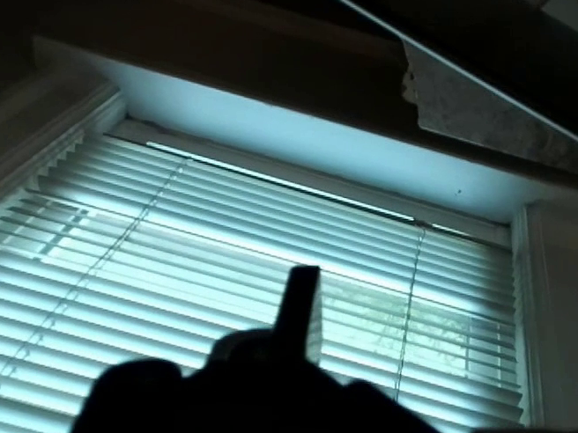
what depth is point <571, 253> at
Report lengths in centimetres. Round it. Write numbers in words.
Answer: Seventy-nine centimetres.
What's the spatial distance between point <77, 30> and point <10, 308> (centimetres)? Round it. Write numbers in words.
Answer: Sixty-five centimetres.
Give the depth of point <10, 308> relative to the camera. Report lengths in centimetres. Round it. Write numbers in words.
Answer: Sixty-three centimetres.
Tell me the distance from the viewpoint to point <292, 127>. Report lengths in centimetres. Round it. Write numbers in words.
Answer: Ninety-two centimetres.
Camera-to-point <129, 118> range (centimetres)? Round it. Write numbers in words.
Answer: Ninety-nine centimetres.
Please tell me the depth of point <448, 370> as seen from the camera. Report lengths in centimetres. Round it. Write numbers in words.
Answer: Sixty-five centimetres.
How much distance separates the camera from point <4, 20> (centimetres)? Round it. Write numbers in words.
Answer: One hundred eleven centimetres.
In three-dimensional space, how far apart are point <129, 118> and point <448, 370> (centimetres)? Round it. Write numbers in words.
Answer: Sixty centimetres.
